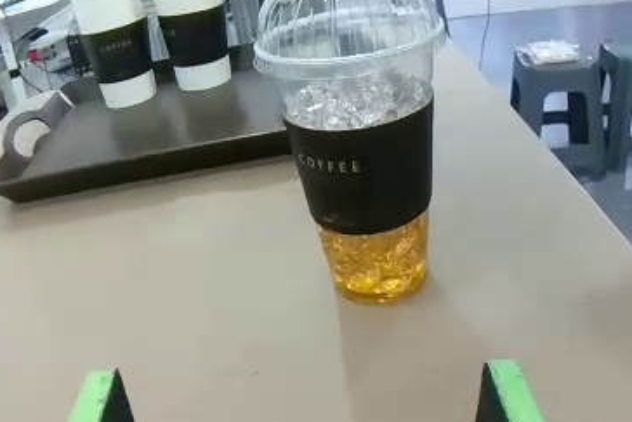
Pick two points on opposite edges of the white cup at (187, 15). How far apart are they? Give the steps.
Real size ≈ 7.1 cm
Edge pixels: (159, 22), (222, 7)
Size in pixels = sqrt((222 - 159)^2 + (22 - 7)^2) = 65 px
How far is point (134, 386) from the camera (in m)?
0.306
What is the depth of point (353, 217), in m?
0.310
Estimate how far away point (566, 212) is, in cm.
40.2
